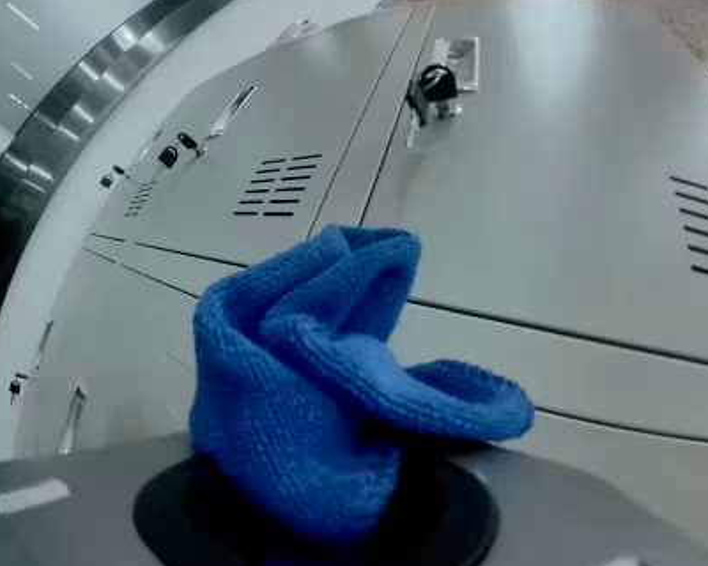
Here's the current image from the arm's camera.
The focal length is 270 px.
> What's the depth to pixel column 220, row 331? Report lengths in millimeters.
63 millimeters.
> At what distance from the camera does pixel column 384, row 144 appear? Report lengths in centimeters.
17.6 centimeters.
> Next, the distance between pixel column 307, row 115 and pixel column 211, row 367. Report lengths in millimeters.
251 millimeters.
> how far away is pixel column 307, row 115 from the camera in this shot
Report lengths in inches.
9.1 inches.
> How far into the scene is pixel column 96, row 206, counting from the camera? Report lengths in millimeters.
418 millimeters.
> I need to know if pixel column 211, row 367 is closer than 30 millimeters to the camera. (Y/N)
N.
